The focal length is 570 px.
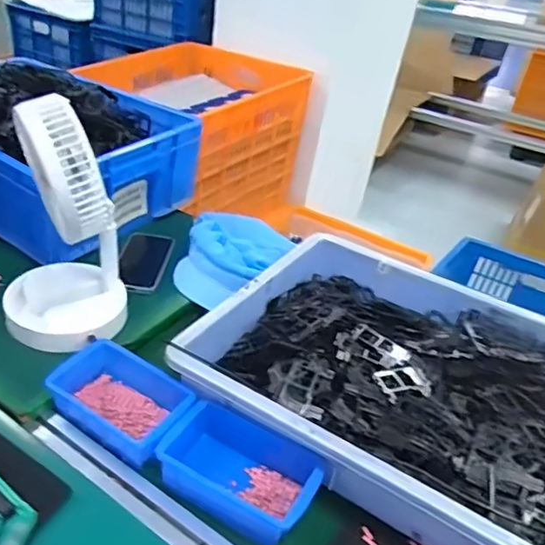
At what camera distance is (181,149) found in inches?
36.04

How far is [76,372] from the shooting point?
2.046 feet

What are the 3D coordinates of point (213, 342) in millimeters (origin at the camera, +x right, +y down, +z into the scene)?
(-74, 86, 690)

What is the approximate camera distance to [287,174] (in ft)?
5.512

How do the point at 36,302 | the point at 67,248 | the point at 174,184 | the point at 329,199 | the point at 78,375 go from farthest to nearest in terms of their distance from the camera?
1. the point at 329,199
2. the point at 174,184
3. the point at 67,248
4. the point at 36,302
5. the point at 78,375

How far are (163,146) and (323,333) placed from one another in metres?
0.393

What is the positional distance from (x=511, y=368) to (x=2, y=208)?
2.282 ft

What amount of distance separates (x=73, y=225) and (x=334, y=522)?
0.395 m

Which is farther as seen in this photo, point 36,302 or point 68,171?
point 36,302

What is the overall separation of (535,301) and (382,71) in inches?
32.42

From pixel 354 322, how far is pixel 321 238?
6.74 inches

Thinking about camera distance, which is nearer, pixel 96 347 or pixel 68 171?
pixel 68 171

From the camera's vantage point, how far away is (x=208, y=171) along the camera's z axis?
141.6 cm

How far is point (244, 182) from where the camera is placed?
155.2 cm

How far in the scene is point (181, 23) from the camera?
170.4cm

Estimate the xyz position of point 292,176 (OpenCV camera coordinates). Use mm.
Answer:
(45, -268, 1709)

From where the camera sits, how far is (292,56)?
6.032 feet

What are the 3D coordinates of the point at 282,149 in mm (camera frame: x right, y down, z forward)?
(16, -322, 1599)

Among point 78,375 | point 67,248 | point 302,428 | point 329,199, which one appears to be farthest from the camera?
point 329,199

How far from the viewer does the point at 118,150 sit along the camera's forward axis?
2.657ft

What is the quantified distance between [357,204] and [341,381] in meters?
1.652

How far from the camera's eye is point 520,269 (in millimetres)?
1802

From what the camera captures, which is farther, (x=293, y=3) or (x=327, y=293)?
(x=293, y=3)
